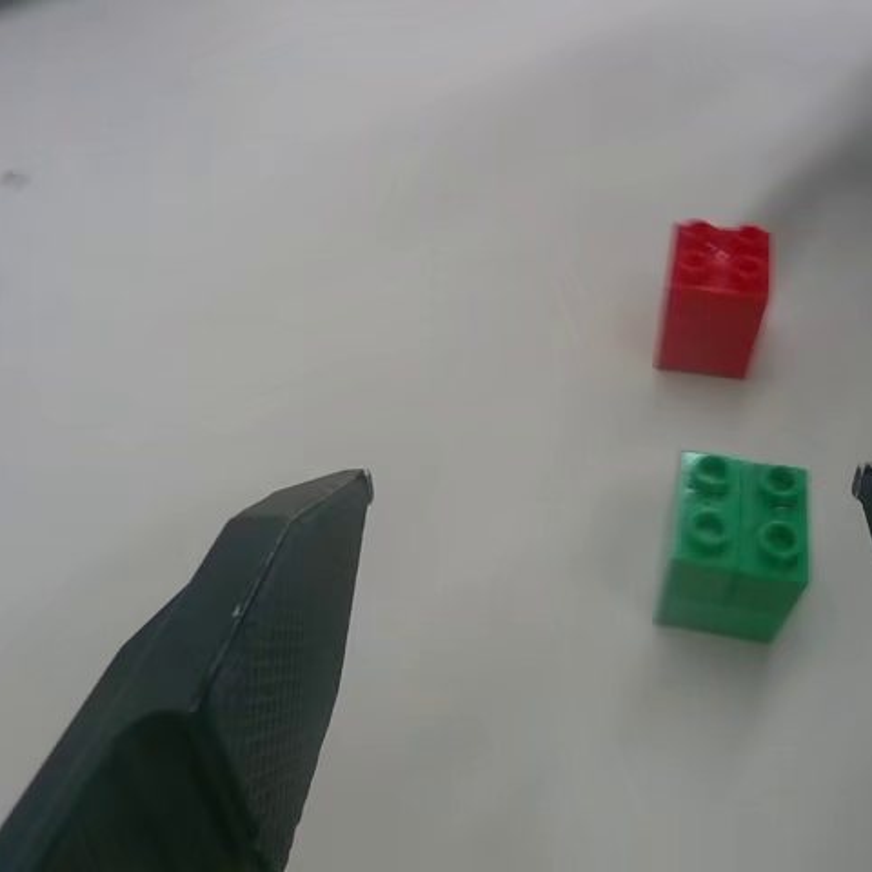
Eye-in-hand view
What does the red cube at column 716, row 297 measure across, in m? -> 0.031 meters
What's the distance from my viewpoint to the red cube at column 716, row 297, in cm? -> 21.9 centimeters
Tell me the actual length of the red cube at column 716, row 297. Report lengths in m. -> 0.048 meters
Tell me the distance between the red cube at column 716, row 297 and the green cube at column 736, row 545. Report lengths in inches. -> 3.4 inches
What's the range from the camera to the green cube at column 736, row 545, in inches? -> 6.6 inches
